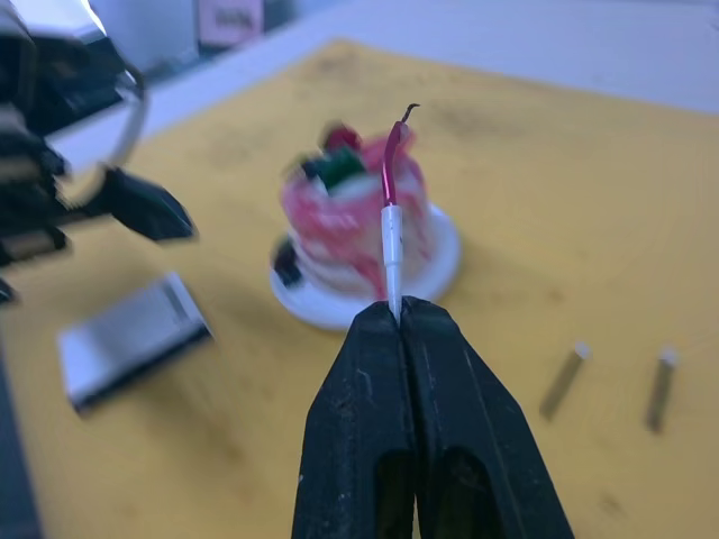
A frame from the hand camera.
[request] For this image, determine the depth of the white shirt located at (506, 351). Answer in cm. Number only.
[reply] not in the image
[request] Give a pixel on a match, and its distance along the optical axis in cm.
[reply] (390, 220), 11.4 cm
